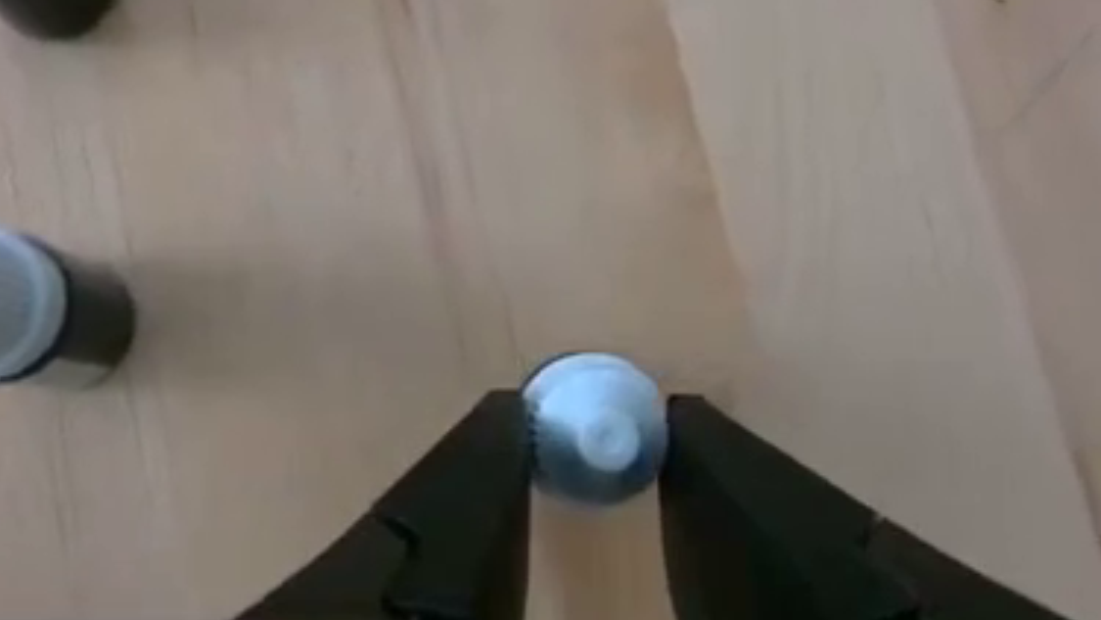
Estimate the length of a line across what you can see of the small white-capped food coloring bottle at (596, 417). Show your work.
Actual size ~ 1.7 cm
Endpoints: (586, 354), (611, 505)
Apparent size = sqrt((611 - 586)**2 + (505 - 354)**2) = 153 px
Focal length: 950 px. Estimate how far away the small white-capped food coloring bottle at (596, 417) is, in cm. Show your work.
Distance from the camera = focal length * actual size / apparent size = 950 * 1.7 / 153 = 10.6 cm
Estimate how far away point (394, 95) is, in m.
0.15
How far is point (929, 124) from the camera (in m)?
0.15
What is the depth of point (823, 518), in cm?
7.5
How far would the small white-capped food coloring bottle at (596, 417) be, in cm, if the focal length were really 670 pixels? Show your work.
Distance from the camera = focal length * actual size / apparent size = 670 * 1.7 / 153 = 7.4 cm
